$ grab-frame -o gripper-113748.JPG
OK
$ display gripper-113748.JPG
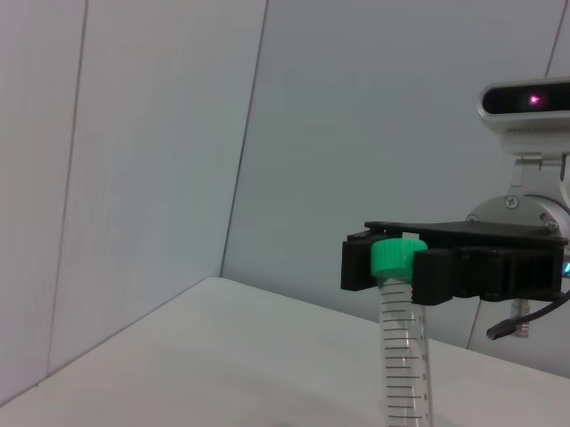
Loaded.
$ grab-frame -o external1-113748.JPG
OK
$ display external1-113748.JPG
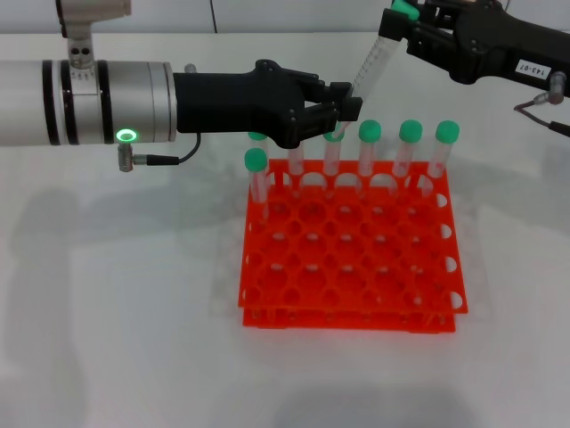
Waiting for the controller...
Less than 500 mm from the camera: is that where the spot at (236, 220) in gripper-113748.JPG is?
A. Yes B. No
B
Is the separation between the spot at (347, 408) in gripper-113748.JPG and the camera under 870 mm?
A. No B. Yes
B
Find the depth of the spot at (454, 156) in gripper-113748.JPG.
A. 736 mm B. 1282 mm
A
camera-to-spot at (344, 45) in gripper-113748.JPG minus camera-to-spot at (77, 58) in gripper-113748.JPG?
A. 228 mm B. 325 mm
B
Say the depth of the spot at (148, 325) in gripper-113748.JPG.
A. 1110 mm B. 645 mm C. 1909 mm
B
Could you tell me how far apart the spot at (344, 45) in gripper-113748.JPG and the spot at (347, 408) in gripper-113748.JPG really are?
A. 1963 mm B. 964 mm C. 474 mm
C
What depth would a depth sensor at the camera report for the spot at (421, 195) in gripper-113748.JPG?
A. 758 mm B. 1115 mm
A
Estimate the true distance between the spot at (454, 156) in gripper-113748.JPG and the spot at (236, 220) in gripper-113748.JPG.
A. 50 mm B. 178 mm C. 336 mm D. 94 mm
C
